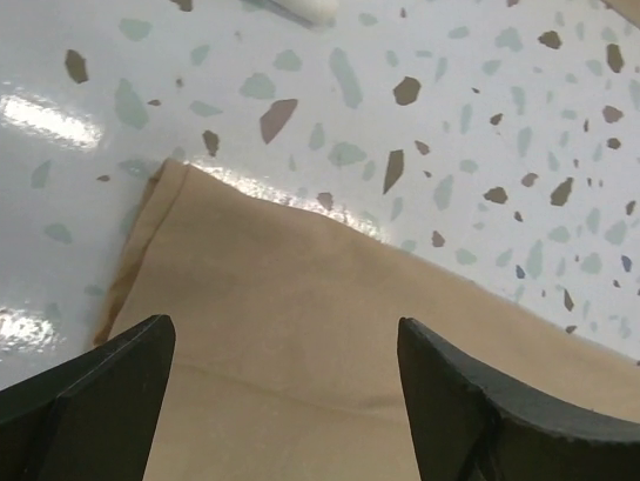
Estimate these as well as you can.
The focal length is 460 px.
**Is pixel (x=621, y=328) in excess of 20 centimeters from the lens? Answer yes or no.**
Yes

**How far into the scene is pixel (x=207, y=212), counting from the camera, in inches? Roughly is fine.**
The depth is 9 inches.

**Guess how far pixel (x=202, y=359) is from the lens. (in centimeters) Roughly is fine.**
Looks like 23 centimeters.

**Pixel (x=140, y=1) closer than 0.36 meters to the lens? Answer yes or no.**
Yes

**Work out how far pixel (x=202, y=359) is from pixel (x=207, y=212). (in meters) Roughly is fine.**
Around 0.08 meters.

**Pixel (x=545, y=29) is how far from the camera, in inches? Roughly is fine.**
Pixel (x=545, y=29) sits about 12 inches away.

